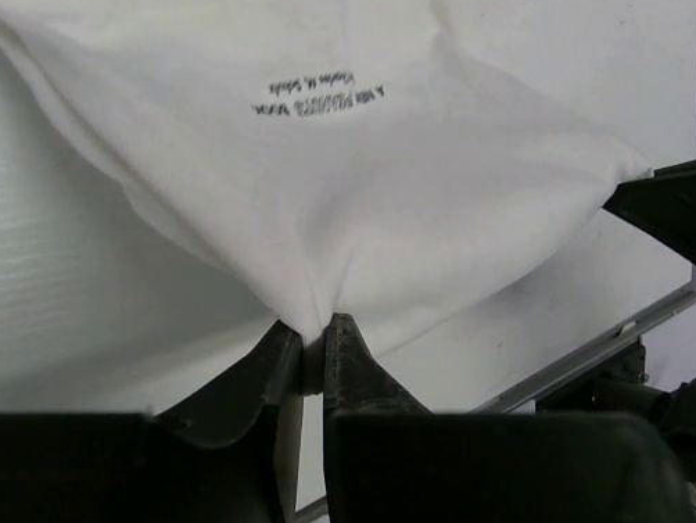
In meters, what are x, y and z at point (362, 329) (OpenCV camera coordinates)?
(0.004, 0.020, 0.157)

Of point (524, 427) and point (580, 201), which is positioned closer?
point (524, 427)

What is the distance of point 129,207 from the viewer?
0.820 feet

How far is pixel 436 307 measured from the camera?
18.0 cm

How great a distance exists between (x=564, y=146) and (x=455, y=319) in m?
0.167

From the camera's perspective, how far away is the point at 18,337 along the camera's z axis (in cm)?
22.8

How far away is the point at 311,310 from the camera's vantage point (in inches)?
5.52

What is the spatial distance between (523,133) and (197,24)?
16.7 centimetres

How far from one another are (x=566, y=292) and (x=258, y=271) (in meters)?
0.425

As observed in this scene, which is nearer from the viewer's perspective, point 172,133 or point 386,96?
point 172,133

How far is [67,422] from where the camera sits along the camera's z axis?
34 mm

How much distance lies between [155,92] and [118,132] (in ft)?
0.077

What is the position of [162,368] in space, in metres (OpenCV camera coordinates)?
(-0.093, 0.054, 0.271)

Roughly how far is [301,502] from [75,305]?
174 mm

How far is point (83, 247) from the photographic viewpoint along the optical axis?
0.787ft

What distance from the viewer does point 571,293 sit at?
20.13 inches

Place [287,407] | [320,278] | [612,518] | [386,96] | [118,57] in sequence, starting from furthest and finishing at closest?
[386,96] > [118,57] > [320,278] > [287,407] > [612,518]

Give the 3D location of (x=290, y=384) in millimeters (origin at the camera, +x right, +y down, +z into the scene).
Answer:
(-11, 23, 102)

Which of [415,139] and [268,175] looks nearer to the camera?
[268,175]

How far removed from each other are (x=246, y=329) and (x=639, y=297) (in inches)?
19.21

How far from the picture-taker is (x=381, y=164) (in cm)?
25.2

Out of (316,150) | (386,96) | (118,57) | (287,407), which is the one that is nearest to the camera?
(287,407)

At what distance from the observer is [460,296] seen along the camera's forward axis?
0.618ft
